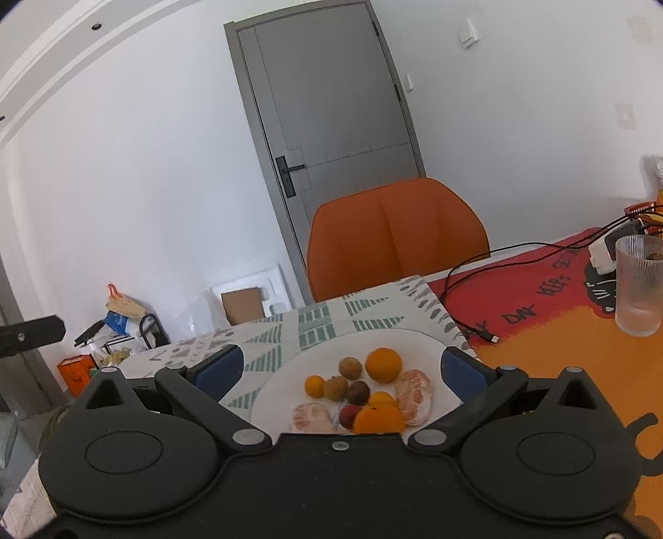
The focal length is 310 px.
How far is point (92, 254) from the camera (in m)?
1.614
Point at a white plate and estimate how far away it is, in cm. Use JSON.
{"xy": [419, 350], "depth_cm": 31.1}
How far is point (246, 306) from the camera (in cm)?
175.6
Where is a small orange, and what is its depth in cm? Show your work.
Location: (383, 362)
Edges: (368, 354), (398, 374)
Span in the image = sqrt((398 - 368)^2 + (374 - 354)^2) = 36 px
True span: about 3.8 cm
Distance from the camera = focal length * true span / span in the image = 310 * 3.8 / 36 = 32.7 cm
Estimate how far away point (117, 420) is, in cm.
5.1
